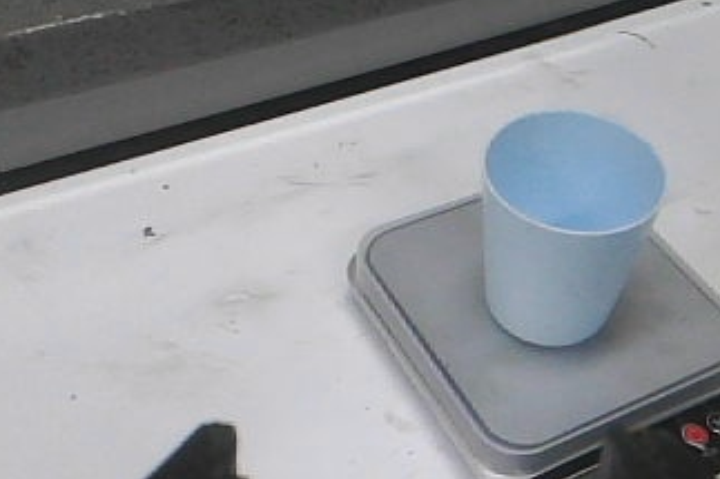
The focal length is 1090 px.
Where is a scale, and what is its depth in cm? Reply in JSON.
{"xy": [529, 413], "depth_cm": 45.4}
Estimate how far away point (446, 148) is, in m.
0.628
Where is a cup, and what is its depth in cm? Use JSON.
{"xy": [573, 186], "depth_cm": 48.0}
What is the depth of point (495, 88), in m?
0.671
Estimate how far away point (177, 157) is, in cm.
61.1
